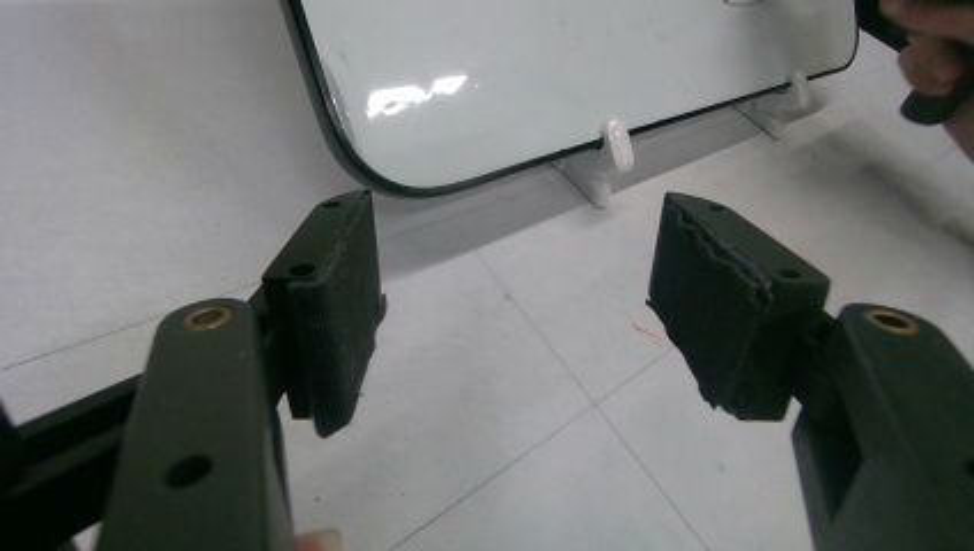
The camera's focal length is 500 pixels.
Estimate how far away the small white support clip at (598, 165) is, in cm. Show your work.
True size ≈ 3.4 cm
Endpoints: (576, 188), (628, 136)
Size in pixels = √((628 - 576)² + (188 - 136)²) = 74 px
Distance from the camera = focal length · true size / size in pixels = 500 · 3.4 / 74 = 23.0 cm
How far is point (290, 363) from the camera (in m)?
0.08
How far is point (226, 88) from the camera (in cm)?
21.6
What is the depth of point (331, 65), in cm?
14.8
